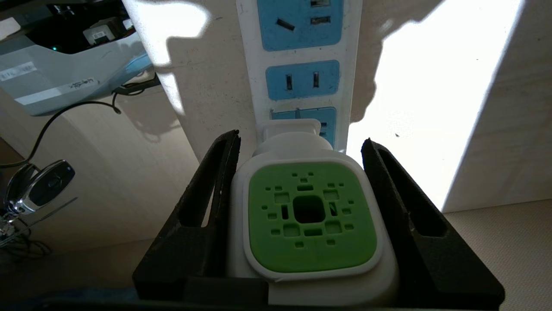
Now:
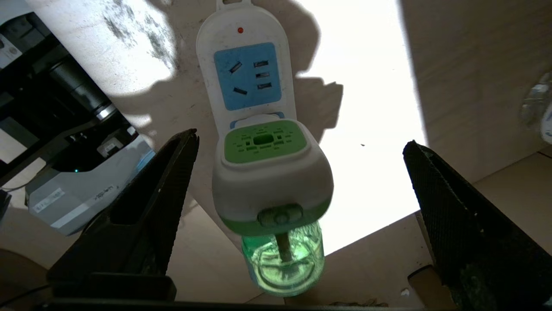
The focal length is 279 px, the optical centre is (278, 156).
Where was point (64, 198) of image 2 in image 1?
[35, 75]
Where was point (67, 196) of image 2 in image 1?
[39, 74]
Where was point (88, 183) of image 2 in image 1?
[66, 68]
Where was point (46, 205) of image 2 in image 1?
[13, 76]
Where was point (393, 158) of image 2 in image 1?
[422, 160]
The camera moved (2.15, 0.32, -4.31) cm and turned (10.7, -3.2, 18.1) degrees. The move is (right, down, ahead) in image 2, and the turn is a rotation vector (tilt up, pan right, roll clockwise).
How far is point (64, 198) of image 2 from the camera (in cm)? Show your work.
In image 1: (35, 75)
Lens distortion: small
Without the rotation = (35, 75) rotated by (-10.7, 3.2, -18.1) degrees = (59, 202)
Shift in x = 59 - 64 = -5 px, too small to triangulate
Depth ≈ 71.5 cm
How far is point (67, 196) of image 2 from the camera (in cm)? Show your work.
In image 1: (39, 74)
Lens distortion: small
Without the rotation = (39, 74) rotated by (-10.7, 3.2, -18.1) degrees = (62, 200)
Shift in x = 62 - 67 = -5 px, too small to triangulate
Depth ≈ 71.6 cm
